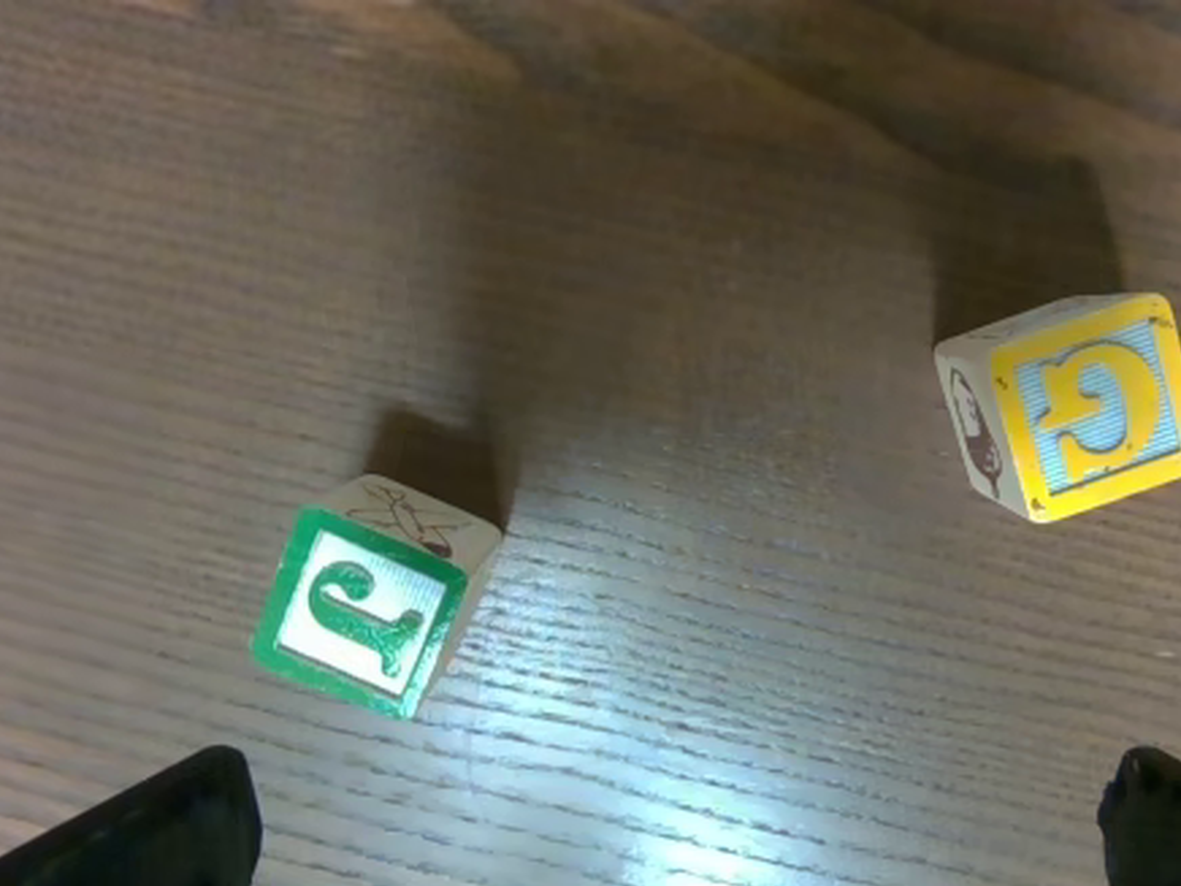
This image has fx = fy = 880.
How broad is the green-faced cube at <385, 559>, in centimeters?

The breadth of the green-faced cube at <385, 559> is about 3.1 centimeters.

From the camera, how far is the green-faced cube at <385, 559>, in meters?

The z-distance from the camera to the green-faced cube at <385, 559> is 0.144 meters.

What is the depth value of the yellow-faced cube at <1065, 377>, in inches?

The yellow-faced cube at <1065, 377> appears at a camera distance of 5.4 inches.

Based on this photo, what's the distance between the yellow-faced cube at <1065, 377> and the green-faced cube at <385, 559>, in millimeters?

From the yellow-faced cube at <1065, 377> to the green-faced cube at <385, 559> it is 113 millimeters.

